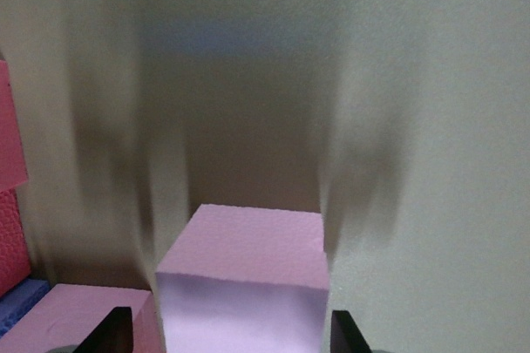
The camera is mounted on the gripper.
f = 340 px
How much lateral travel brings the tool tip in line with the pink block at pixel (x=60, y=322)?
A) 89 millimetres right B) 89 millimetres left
B
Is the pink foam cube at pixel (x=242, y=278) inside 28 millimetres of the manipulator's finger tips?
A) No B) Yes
A
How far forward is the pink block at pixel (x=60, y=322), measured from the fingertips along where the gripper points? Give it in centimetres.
0.7 centimetres
